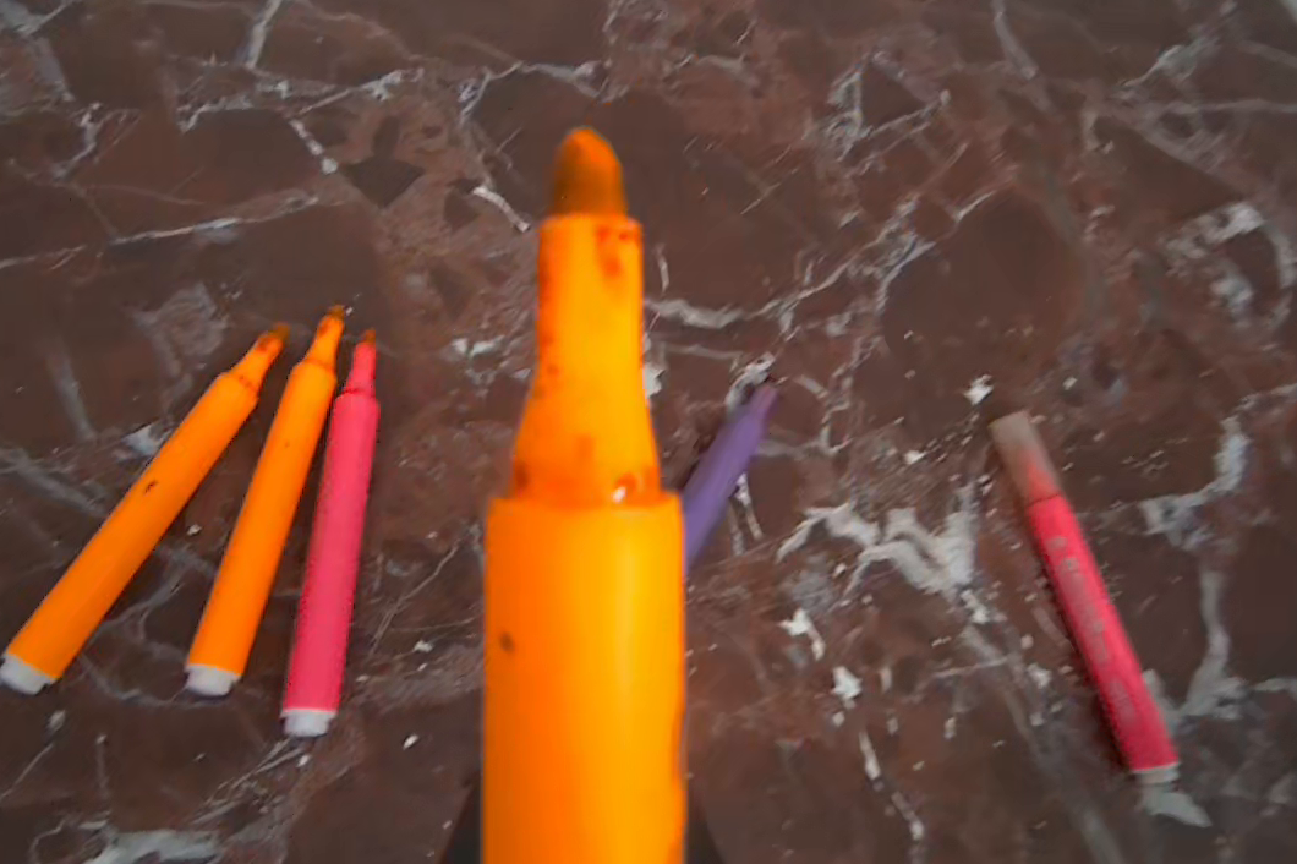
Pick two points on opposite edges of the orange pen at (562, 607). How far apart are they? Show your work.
Physical size ~ 1.5 cm
Edge pixels: (485, 607), (684, 607)
Apparent size = 684 - 485 = 199 px
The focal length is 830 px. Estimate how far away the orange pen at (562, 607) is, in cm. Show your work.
Distance = focal length * physical size / apparent size = 830 * 1.5 / 199 = 6.3 cm
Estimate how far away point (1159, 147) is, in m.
0.472
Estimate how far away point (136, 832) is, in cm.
22.5
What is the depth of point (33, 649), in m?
0.225
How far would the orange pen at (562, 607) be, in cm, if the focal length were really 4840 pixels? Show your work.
Distance = focal length * physical size / apparent size = 4840 * 1.5 / 199 = 36.5 cm
